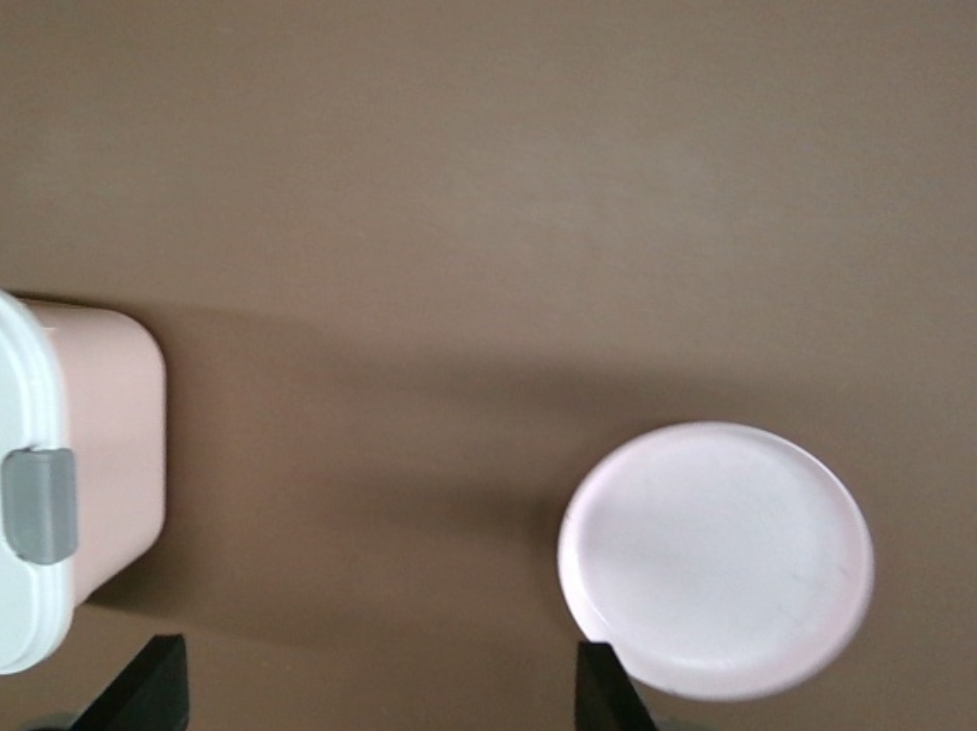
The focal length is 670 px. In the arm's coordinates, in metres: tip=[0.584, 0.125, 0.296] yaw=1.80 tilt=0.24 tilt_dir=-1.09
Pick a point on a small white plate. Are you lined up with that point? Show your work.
Small white plate: at (715, 553)
Spot straight below the gripper: (513, 427)
Offset right in the picture: about 0.132 m
Offset up in the picture: about -0.079 m
Picture right, in the arm's axes = (cos(yaw), sin(yaw)) = (cos(1.80), sin(1.80)) = (-0.227, 0.974)
Picture up, in the arm's axes = (-sin(yaw), cos(yaw)) = (-0.974, -0.227)
Move = offset right * picture right + offset up * picture up = 0.132 * (-0.227, 0.974) + (-0.079) * (-0.974, -0.227) = (0.047, 0.147) m
Goal = tip + move = (0.584, 0.125) + (0.047, 0.147) = (0.631, 0.272) m
Distance to move = sqrt(0.047^2 + 0.147^2) = 0.154 m
Lined up (within 0.02 m)? 0.154 >= 0.02, so no
